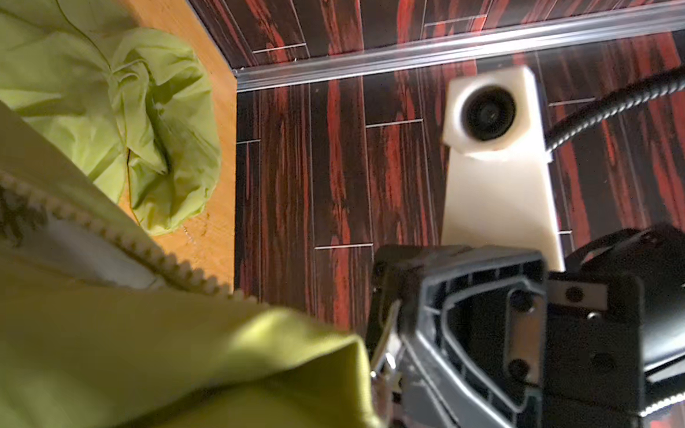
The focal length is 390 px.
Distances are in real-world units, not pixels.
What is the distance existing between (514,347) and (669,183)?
75.9 cm

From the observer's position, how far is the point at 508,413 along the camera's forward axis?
0.13 m

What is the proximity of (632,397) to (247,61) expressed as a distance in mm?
807

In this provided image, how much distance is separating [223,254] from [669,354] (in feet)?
1.92

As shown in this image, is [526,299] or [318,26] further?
[318,26]

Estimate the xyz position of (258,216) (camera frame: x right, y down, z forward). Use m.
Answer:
(-0.173, 0.006, 0.776)

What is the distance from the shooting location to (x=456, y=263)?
0.12 meters

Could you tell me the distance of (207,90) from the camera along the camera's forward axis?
43.7 cm

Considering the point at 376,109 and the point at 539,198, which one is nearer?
the point at 539,198

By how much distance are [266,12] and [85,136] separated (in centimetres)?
48.8

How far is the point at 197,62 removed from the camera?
415mm

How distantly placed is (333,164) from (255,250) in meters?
0.22

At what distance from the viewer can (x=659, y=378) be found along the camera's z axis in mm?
207

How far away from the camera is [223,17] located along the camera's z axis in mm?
674

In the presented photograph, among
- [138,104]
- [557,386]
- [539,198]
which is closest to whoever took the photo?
[557,386]

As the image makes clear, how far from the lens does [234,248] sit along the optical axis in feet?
2.51

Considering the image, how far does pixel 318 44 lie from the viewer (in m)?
0.77

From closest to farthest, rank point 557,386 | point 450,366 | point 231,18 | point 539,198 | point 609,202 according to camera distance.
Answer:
point 450,366
point 557,386
point 539,198
point 231,18
point 609,202

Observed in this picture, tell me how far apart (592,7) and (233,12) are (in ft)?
2.07

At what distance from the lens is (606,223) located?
71.4 cm

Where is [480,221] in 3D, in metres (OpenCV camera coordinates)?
(0.060, 0.003, 0.182)

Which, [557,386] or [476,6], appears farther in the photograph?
[476,6]

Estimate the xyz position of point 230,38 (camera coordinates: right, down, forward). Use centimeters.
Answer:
(-21.6, -31.2, 72.9)
